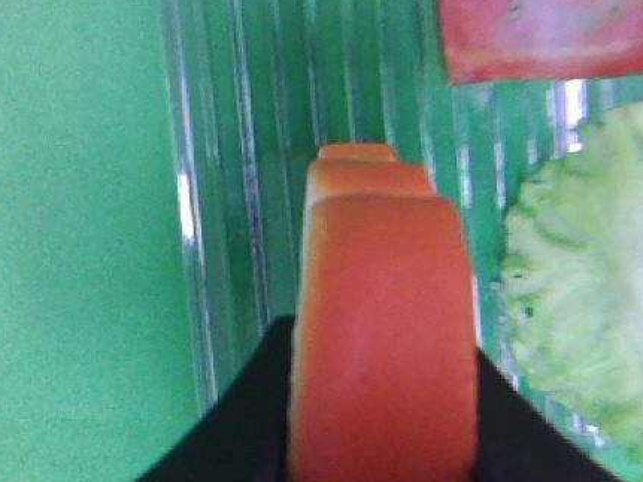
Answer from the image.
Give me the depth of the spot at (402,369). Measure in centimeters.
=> 7.8 cm, roughly.
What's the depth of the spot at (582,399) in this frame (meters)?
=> Estimated at 0.236 m.
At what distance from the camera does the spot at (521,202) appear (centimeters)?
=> I'd say 23.0 cm.
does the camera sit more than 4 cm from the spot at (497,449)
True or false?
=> True.
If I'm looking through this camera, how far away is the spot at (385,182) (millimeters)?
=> Approximately 104 mm.
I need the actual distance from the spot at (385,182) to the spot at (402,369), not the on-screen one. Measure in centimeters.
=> It comes to 3.4 cm.
